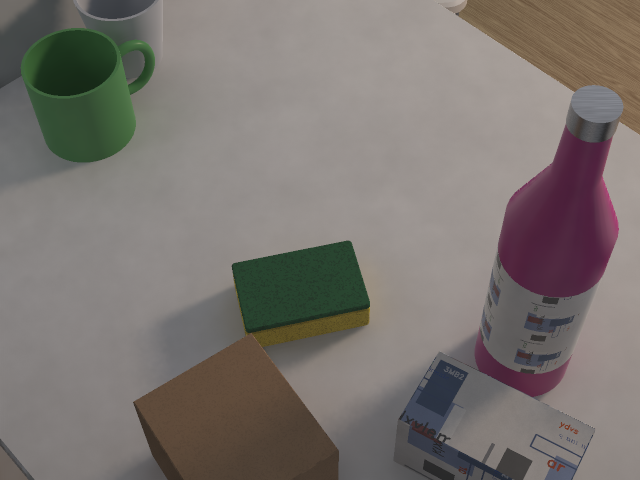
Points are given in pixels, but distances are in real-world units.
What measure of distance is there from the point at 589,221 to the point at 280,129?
0.41 metres

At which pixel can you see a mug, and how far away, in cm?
(78, 71), 98.3 cm

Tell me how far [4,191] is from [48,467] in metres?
0.28

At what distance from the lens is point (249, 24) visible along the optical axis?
1.07m

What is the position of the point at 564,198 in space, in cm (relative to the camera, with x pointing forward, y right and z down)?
(63.8, 15.4, -2.6)

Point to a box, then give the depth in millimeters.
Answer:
(485, 430), 718 millimeters

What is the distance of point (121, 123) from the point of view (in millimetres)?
950

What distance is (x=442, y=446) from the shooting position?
717mm

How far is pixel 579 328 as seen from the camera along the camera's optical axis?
0.75 metres

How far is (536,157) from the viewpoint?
95.8cm

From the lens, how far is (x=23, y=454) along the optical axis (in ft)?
2.60

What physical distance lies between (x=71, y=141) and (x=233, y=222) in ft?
0.56

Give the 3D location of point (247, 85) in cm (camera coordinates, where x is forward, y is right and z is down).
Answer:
(101.8, -7.3, -15.5)

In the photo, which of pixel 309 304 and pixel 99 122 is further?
pixel 99 122

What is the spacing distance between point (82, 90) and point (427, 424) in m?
0.51

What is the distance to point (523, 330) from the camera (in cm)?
73.5

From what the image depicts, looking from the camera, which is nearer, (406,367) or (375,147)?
(406,367)

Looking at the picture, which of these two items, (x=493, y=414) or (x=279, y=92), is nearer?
(x=493, y=414)

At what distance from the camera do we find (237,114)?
995 mm
